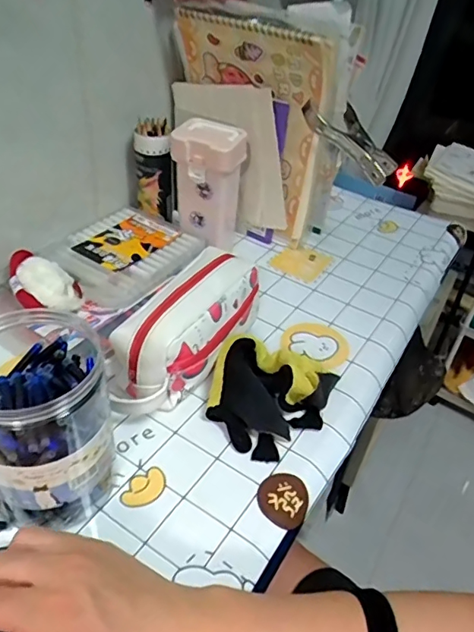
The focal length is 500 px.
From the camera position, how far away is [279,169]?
673mm

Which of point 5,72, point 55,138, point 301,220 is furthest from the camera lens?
point 301,220

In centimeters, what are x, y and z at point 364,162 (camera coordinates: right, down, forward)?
(16.7, -20.0, 65.3)

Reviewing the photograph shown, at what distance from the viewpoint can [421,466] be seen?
1.652 meters

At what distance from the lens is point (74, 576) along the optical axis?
311 millimetres

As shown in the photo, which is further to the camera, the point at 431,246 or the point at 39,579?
the point at 431,246

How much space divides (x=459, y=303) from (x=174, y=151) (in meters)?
1.138

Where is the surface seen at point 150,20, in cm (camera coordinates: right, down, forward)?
(-10.7, -36.2, 61.6)

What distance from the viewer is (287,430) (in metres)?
0.490

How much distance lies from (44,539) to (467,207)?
1.244 meters

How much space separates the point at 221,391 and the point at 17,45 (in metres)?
0.395

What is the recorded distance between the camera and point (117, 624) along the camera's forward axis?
0.297 meters

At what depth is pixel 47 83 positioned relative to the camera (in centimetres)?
53.7

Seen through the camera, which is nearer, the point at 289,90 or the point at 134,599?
the point at 134,599

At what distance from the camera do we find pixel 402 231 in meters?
0.826

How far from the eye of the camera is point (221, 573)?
385mm

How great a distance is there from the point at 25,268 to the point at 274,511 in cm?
35.0

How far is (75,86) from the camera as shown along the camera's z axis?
0.567 meters

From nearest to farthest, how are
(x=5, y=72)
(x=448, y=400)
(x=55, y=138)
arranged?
1. (x=5, y=72)
2. (x=55, y=138)
3. (x=448, y=400)

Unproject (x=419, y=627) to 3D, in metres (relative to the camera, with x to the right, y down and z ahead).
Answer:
(0.127, 0.217, 0.349)

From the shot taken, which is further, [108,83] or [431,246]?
[431,246]

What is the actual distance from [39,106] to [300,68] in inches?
11.86

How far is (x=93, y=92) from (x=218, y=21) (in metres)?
0.168
